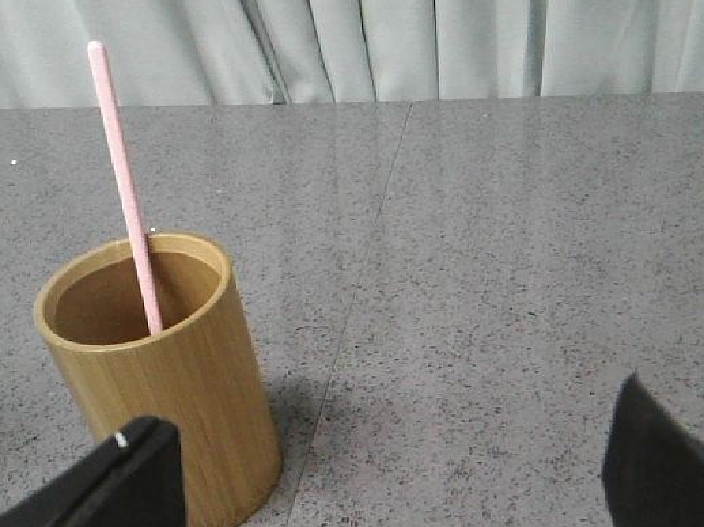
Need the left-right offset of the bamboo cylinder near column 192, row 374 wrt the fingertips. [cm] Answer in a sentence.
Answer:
Relative to the jaws, the side-to-side position of the bamboo cylinder near column 192, row 374 is 7.9 cm left.
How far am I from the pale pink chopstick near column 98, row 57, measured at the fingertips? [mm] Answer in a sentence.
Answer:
The pale pink chopstick near column 98, row 57 lies roughly 251 mm from the fingertips.
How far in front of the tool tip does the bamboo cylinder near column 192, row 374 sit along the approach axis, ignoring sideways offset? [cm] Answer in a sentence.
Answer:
The approach-axis offset between the TCP and the bamboo cylinder near column 192, row 374 is 14.5 cm.
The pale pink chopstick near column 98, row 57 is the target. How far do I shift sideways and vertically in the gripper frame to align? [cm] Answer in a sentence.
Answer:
In the tool frame, pointing the fingers straight at the pale pink chopstick near column 98, row 57 calls for a shift of 12.6 cm left and 5.7 cm up.
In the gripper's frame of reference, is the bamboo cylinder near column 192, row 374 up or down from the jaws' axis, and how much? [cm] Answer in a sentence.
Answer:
For the arm to point straight at the bamboo cylinder near column 192, row 374, its up/down shift in the gripper frame is 6.3 cm down.
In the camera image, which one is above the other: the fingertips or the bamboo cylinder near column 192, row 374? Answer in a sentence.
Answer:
In the camera image, the bamboo cylinder near column 192, row 374 is above the fingertips.
